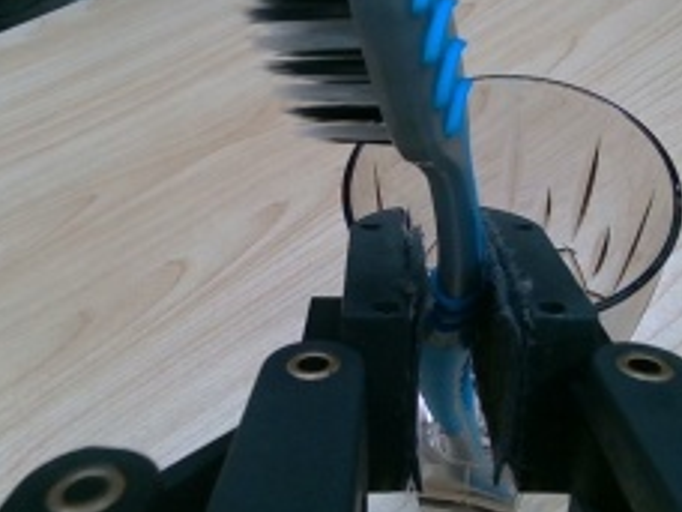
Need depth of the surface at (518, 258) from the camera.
9.0 cm.
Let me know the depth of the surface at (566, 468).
8.0 cm.
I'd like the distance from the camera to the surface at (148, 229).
29.1 cm.
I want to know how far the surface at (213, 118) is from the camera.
33.1 cm.
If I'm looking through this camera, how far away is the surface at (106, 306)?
26.9 cm.
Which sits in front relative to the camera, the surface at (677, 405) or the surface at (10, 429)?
The surface at (677, 405).
